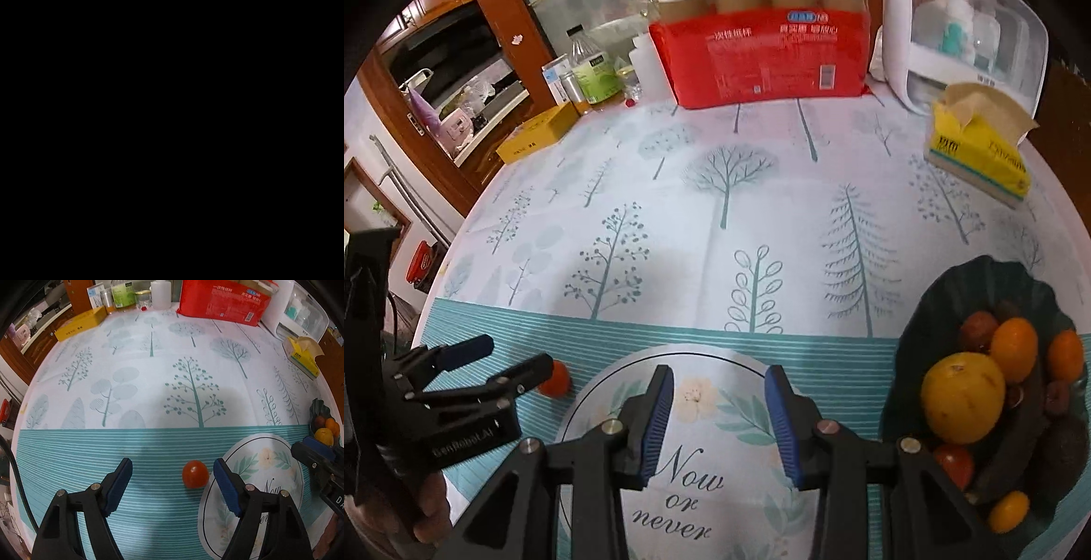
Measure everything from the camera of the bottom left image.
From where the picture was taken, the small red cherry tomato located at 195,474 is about 118 mm away.
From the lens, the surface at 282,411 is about 171 mm away.
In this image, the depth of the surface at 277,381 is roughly 195 mm.
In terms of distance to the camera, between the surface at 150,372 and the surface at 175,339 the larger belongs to the surface at 175,339.
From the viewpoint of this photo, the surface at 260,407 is 172 mm away.
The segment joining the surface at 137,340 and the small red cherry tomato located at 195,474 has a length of 259 mm.
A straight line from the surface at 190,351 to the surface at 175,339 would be 48 mm long.
